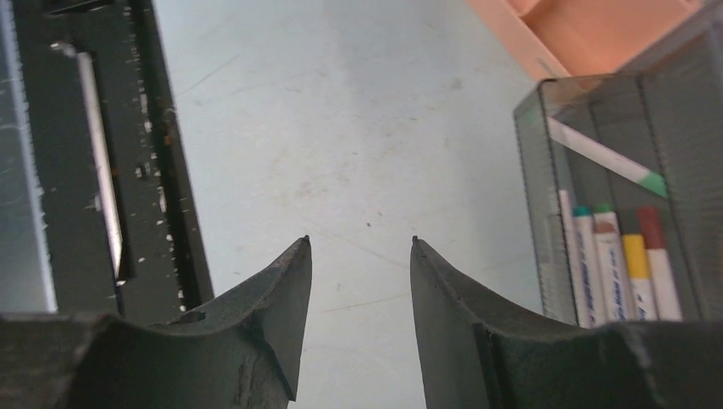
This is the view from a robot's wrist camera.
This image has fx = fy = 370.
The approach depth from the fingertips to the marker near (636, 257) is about 0.05 metres.
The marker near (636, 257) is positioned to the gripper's right.
